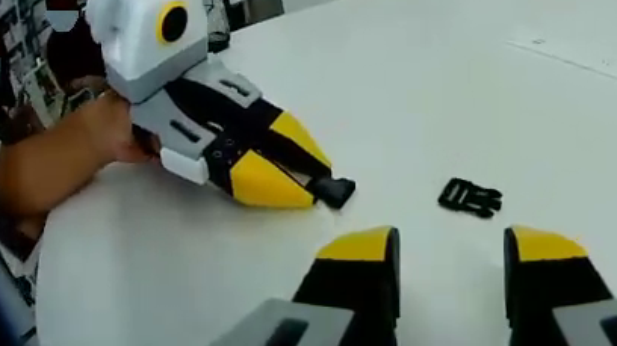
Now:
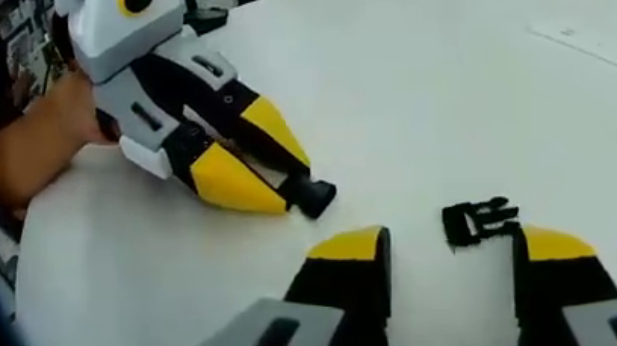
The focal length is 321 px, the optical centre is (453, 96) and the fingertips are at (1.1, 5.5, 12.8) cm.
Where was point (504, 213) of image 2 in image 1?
[498, 203]
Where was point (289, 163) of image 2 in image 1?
[313, 166]
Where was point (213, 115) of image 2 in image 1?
[244, 129]
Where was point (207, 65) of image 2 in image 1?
[233, 86]
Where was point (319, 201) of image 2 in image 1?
[341, 195]
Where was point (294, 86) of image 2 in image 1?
[304, 101]
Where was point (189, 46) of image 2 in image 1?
[216, 70]
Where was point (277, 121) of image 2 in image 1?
[301, 132]
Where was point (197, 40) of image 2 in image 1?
[221, 65]
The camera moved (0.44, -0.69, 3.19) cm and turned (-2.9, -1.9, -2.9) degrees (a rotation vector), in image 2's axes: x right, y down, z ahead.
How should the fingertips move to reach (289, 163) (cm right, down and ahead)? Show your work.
Same point in image 1: (313, 166)
Lens distortion: too large to triangulate
Depth by eye: about 15.0 cm
Right of the camera: about -8.6 cm
Down from the camera: about 3.6 cm
From the fingertips = (right, down, depth) - fingertips = (-8.6, 3.6, 15.0) - (1.1, 5.5, 12.8) = (-9.7, -1.9, 2.2) cm
Would closing now pinch that exact spot? no
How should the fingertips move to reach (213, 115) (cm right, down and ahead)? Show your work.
Same point in image 1: (244, 129)
Lens distortion: too large to triangulate
Depth by eye: about 14.7 cm
Right of the camera: about -13.8 cm
Down from the camera: about 1.1 cm
From the fingertips = (right, down, depth) - fingertips = (-13.8, 1.1, 14.7) - (1.1, 5.5, 12.8) = (-14.9, -4.4, 1.9) cm
Would closing now pinch that exact spot? no
